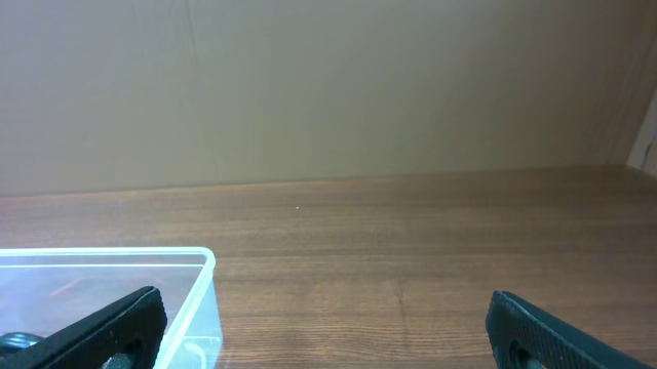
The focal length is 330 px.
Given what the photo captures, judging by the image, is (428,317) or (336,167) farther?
(336,167)

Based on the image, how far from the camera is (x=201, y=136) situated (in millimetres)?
607

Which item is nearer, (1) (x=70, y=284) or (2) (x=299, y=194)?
(1) (x=70, y=284)

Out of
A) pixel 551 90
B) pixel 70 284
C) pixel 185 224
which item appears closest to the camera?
pixel 70 284

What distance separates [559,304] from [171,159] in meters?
0.625

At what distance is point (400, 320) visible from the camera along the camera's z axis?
1.066 feet

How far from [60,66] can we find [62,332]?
2.180 ft

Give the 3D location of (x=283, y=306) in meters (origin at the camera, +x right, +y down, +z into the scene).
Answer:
(-0.044, 0.130, 0.349)

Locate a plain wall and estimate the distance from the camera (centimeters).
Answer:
(329,83), 56.6 centimeters

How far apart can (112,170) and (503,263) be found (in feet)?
2.225

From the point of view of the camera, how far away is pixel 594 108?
22.93 inches

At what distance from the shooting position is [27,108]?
23.01 inches

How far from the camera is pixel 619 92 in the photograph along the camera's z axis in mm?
571

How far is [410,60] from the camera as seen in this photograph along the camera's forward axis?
0.549 m

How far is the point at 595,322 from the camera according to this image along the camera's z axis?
308 millimetres

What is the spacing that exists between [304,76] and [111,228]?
395mm

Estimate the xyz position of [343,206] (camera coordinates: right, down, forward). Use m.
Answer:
(0.029, 0.038, 0.541)

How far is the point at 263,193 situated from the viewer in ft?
1.975
